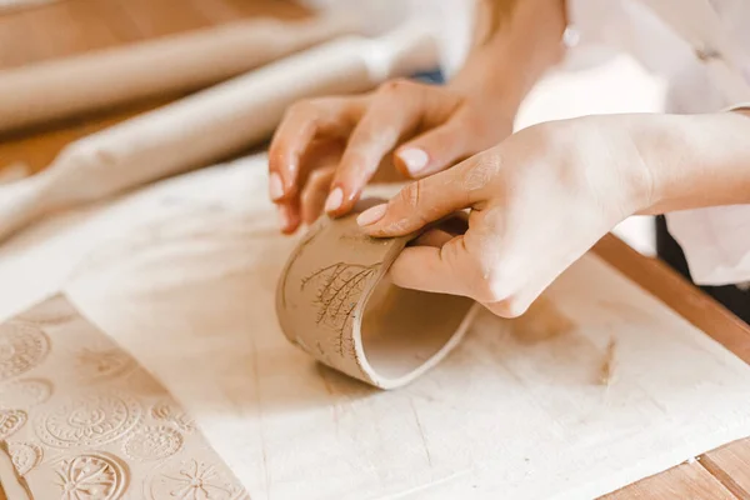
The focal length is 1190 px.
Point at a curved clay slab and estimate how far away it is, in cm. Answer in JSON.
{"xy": [364, 308], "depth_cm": 51.5}
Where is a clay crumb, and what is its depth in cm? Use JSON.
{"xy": [608, 364], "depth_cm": 54.7}
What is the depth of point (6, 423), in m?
0.526
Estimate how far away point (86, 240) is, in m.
0.661
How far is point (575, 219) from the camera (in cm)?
49.1
